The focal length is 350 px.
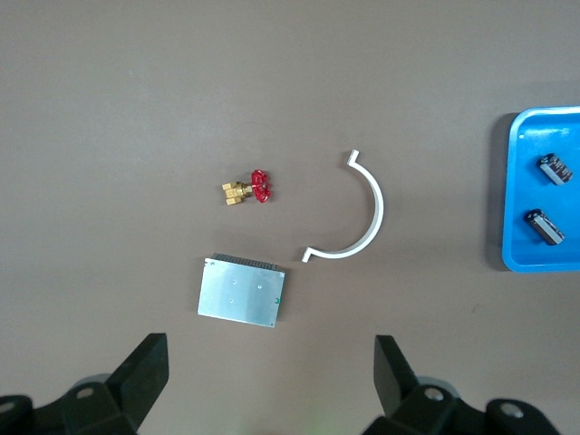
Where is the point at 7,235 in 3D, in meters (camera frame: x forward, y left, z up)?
(0.591, 0.484, -0.024)

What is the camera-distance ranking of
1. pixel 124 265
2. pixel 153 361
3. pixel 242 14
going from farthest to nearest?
pixel 124 265 → pixel 242 14 → pixel 153 361

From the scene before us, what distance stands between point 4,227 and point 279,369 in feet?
1.744

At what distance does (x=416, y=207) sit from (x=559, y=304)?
319 millimetres

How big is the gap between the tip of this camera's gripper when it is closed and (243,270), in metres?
0.407

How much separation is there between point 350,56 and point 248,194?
0.269 meters

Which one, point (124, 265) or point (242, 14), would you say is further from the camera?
point (124, 265)

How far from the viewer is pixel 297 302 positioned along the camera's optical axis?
24.19 inches

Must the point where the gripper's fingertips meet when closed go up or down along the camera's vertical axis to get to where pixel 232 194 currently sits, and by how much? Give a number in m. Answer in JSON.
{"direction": "up", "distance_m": 0.105}

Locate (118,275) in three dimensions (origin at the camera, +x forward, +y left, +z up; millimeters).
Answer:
(605, 302, -93)

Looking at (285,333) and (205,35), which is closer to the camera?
(205,35)

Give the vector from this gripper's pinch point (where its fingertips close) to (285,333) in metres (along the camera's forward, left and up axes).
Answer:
(0.460, 0.002, -0.136)

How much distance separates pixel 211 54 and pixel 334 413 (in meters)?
0.661

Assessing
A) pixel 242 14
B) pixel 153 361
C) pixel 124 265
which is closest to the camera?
pixel 153 361

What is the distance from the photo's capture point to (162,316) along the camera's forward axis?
61.8 centimetres

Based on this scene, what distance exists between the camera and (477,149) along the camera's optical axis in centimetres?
57.3

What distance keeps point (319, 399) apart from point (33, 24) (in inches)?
30.78

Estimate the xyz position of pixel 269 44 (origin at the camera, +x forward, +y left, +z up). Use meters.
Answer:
(0.544, 0.036, 0.275)

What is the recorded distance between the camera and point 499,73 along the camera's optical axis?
55.3cm

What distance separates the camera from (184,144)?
56.8 centimetres

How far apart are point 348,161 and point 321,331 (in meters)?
0.300

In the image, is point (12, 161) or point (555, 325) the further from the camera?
point (555, 325)

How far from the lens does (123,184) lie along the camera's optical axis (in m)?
0.579

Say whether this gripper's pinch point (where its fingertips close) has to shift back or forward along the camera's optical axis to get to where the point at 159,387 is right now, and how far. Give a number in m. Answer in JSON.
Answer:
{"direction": "back", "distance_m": 0.022}

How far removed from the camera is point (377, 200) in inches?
22.17

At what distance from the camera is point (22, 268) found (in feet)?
1.972

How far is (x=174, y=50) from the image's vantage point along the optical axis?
544mm
